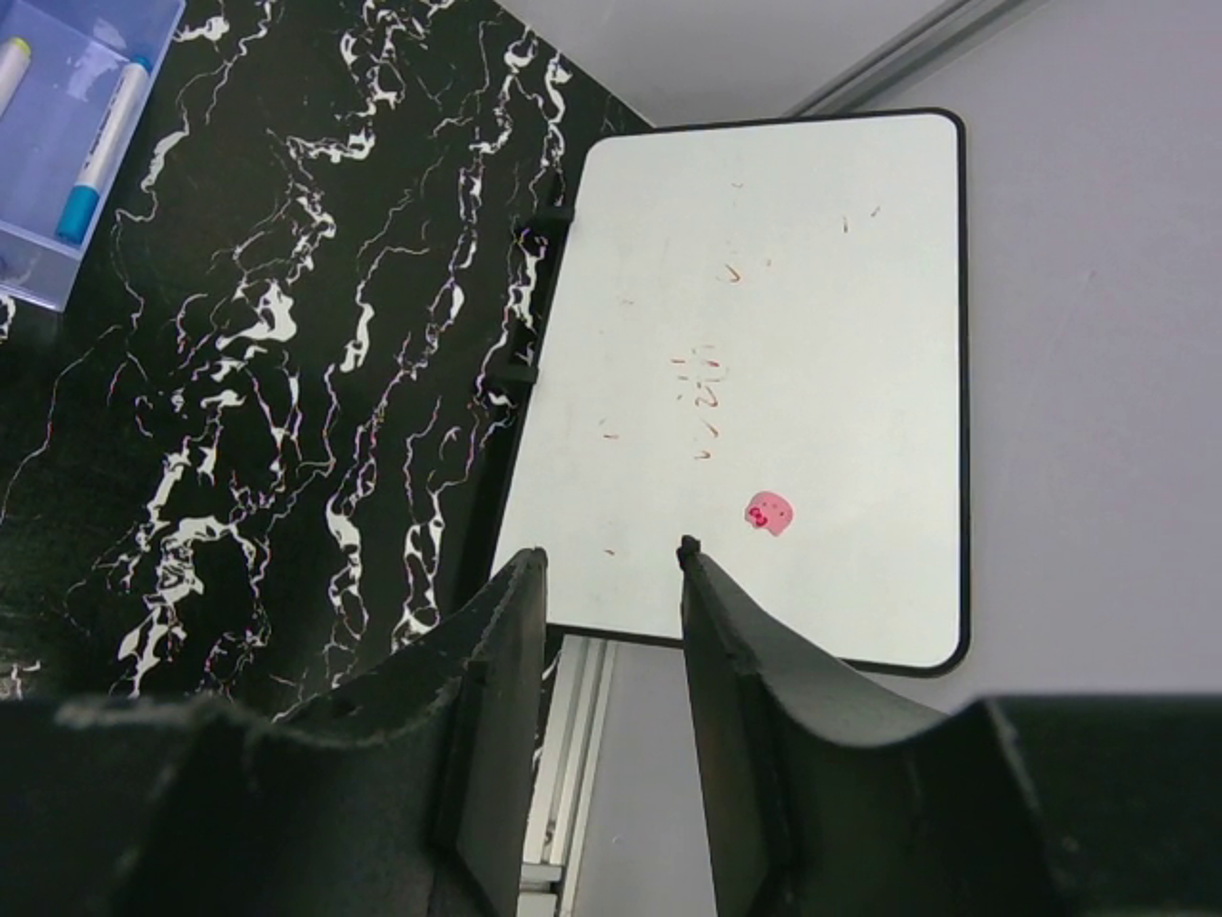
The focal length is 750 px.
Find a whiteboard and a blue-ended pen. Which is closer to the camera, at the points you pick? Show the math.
Whiteboard: pixel (757, 316), depth ≈ 52.6 cm
Blue-ended pen: pixel (104, 157), depth ≈ 41.2 cm
Comparison: 41.2 < 52.6
Closer to the camera: blue-ended pen
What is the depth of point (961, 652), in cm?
40.9
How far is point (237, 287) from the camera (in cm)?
45.7
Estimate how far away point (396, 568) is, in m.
0.486
